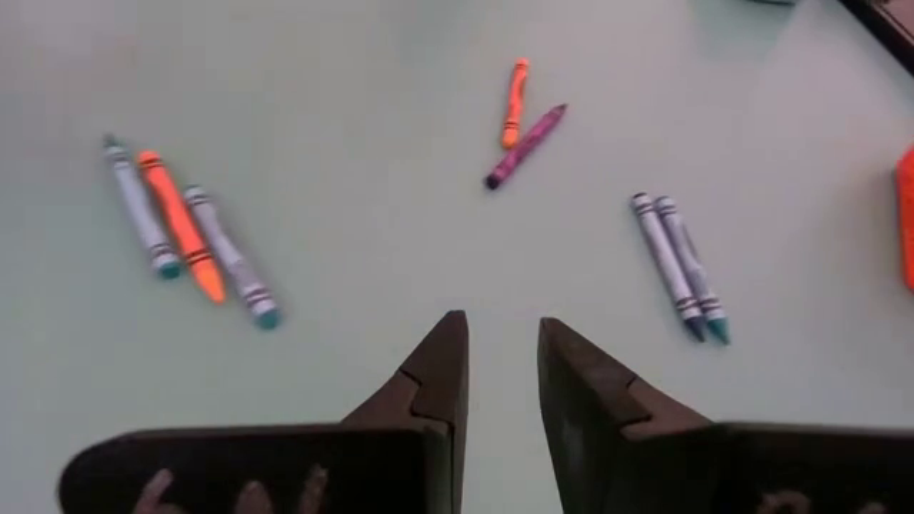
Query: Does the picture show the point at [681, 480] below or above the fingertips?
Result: Below.
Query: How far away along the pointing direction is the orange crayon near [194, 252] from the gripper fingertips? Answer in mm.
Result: 94 mm.
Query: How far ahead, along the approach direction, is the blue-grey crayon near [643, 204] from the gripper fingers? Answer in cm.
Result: 16.2 cm.
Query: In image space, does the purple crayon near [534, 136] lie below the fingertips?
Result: No.
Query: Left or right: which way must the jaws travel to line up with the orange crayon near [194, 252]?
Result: Left.
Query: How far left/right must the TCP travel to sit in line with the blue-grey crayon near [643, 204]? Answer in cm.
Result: Right: 9.1 cm.
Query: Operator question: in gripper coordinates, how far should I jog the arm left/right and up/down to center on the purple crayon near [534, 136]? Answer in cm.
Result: Right: 3.2 cm and up: 2.7 cm.
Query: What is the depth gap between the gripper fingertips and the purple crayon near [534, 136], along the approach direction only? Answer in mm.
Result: 190 mm.
